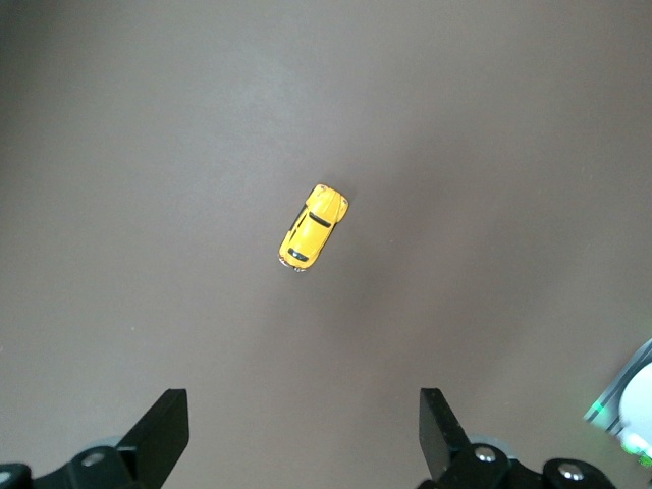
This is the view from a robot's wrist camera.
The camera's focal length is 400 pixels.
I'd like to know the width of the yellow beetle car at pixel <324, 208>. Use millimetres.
About 44 mm.
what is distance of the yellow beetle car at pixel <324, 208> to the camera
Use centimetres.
About 45.9 cm.
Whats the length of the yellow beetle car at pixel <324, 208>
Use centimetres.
About 11.1 cm.
